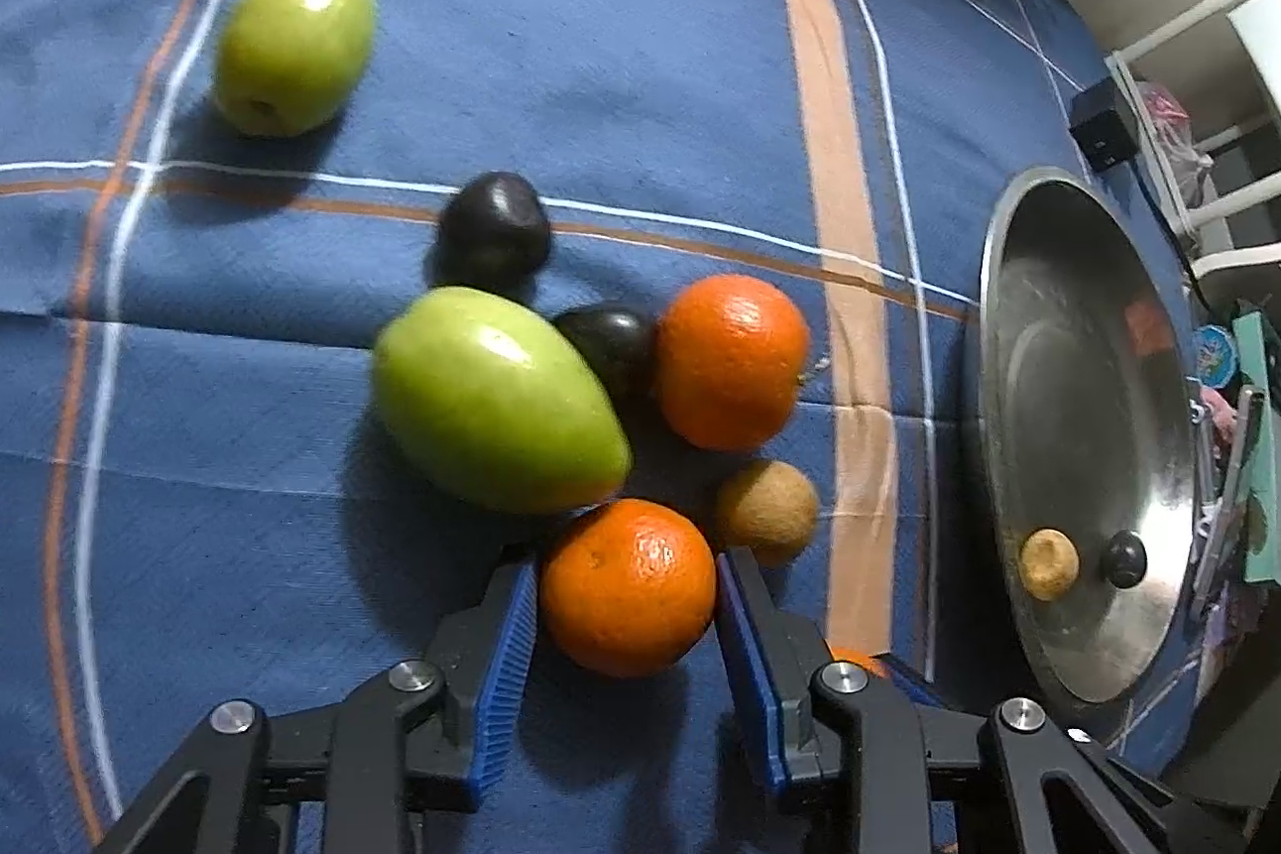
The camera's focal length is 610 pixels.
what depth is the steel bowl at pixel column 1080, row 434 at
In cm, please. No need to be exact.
22 cm

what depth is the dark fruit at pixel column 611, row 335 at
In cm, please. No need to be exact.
13 cm

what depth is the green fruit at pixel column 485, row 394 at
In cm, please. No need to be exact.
10 cm

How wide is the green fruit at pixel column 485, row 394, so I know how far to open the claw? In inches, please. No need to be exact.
2 in

